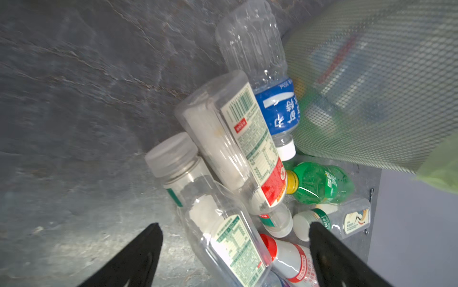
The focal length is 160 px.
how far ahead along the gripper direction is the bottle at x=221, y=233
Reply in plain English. Depth-wise, along the approach, the bottle at x=221, y=233 lies in front of the fingers by 2.4 cm.
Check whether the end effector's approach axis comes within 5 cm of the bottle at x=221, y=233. yes
